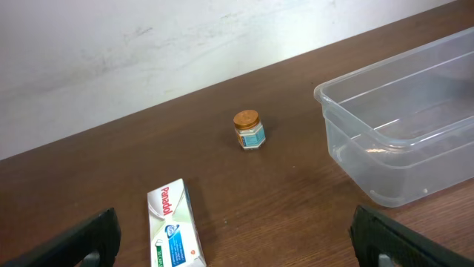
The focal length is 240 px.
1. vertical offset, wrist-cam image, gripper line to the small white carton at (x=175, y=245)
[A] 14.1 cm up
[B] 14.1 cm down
[B] 14.1 cm down
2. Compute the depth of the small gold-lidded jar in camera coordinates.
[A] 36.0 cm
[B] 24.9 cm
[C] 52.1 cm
[A] 36.0 cm
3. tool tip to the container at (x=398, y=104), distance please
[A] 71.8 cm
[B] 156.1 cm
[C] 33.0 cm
[C] 33.0 cm
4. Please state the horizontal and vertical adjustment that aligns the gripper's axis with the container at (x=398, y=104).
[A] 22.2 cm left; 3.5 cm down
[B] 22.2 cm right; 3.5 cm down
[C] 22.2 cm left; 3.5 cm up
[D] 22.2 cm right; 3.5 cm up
[B] 22.2 cm right; 3.5 cm down
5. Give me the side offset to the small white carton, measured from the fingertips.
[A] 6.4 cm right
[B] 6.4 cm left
[B] 6.4 cm left
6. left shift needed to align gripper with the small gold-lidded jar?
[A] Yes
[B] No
[B] No
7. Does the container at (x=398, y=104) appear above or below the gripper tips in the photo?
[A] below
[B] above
[B] above
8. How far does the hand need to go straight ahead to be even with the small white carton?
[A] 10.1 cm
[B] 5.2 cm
[A] 10.1 cm
